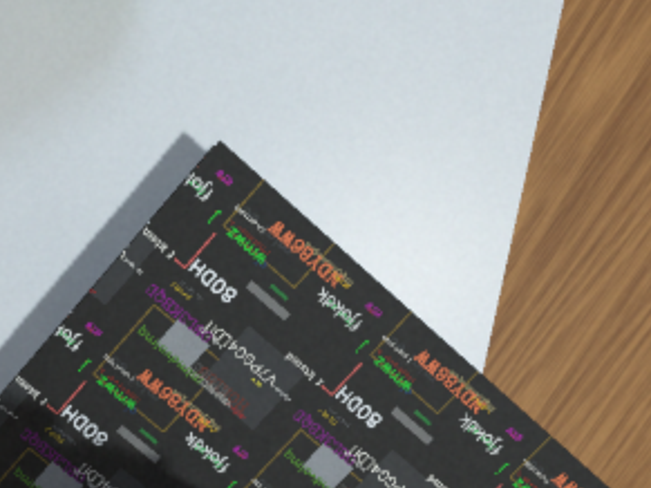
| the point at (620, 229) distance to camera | 8.8 in |
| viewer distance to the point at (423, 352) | 7.4 in |
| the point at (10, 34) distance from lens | 7.0 in |
